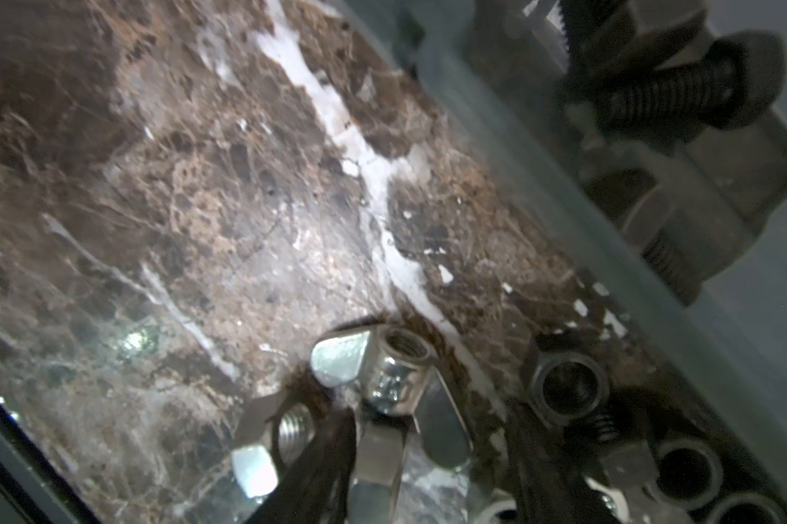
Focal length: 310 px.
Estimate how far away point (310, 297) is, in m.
0.101
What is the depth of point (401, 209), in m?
0.095
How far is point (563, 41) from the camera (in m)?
0.085
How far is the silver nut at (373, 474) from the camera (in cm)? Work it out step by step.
Physical size ≈ 1.3 cm
Edges: (352, 471), (400, 480)
Apparent size = √((400 - 352)² + (480 - 471)²) = 49 px
Distance from the camera = focal length · physical size / apparent size = 310 · 1.3 / 49 = 8.2 cm
